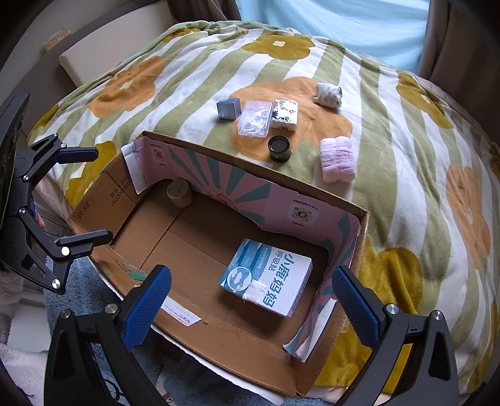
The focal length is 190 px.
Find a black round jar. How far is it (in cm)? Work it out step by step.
Location: (279, 149)
Edges: (269, 151), (290, 147)
Span in the image = √((290 - 269)² + (151 - 147)²) = 21 px
True span ≈ 3.1 cm
Distance from the camera = focal length · true span / span in the image = 190 · 3.1 / 21 = 28.0 cm
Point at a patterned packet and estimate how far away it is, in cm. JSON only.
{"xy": [284, 114], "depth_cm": 29.0}
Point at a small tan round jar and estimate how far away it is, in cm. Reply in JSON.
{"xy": [179, 194], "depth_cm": 23.6}
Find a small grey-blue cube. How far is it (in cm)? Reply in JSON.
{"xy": [229, 108], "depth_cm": 28.8}
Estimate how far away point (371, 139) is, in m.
0.28
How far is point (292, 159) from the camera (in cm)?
28.0
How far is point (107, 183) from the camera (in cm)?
20.1
